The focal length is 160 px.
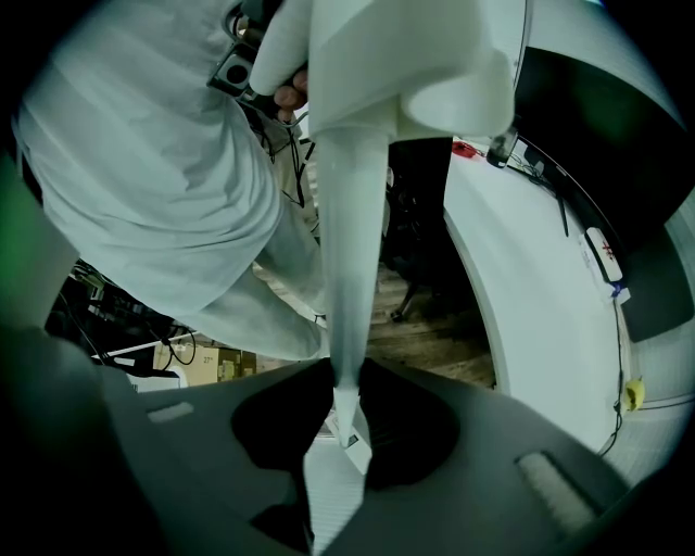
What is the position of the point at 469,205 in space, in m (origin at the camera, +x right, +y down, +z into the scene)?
(0.284, -0.172, 0.310)

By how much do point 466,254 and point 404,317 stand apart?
0.760 meters

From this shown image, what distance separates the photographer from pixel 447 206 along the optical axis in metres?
0.316

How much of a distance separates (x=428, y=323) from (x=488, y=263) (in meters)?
0.774

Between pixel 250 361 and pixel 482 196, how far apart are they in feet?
4.560

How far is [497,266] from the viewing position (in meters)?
0.239

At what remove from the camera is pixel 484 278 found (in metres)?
0.234

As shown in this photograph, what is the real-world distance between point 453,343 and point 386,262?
666 mm

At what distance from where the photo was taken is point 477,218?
29.1 cm

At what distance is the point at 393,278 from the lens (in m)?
1.070

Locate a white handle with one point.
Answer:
(353, 216)

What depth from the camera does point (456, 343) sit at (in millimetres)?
840

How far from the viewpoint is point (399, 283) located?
3.443 feet

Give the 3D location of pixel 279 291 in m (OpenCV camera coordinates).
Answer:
(-0.497, 0.086, 1.159)

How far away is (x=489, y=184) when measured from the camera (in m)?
0.338
